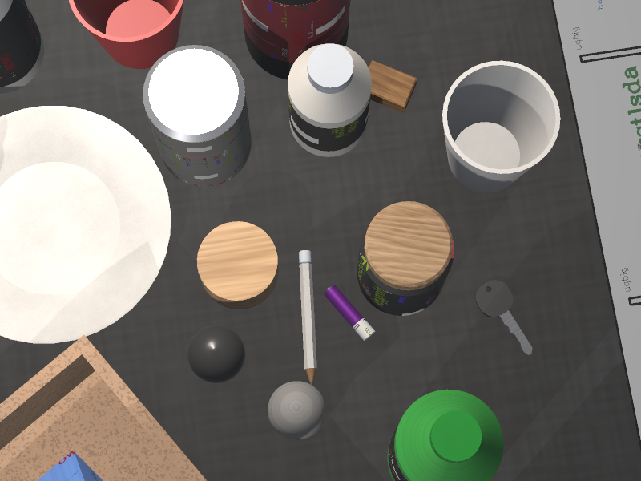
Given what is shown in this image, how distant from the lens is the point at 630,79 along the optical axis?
73.68 inches

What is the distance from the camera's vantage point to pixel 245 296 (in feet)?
3.528

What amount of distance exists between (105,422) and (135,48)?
10.14 inches

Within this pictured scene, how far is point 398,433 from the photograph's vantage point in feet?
3.221

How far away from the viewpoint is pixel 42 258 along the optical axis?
3.648ft

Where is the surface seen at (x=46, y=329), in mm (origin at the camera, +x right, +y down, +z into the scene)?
(-189, 61, 1089)

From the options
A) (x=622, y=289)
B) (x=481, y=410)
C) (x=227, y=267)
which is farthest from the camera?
(x=622, y=289)

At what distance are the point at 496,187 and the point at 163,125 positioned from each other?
0.246m

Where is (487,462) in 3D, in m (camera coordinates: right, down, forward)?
(0.103, 0.137, 0.968)

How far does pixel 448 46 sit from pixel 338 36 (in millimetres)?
98

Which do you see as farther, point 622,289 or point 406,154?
point 622,289

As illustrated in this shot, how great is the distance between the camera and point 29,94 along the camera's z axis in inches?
44.98

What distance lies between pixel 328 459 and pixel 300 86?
257 mm

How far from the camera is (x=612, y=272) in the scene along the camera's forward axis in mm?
1820

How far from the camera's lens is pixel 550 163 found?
1.134 metres

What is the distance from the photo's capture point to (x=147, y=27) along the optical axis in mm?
1150

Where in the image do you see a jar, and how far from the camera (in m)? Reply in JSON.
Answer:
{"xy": [405, 258], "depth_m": 1.015}

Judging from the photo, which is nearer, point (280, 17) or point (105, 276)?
point (280, 17)

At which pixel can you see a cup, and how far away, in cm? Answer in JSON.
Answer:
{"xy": [498, 124], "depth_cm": 113.6}
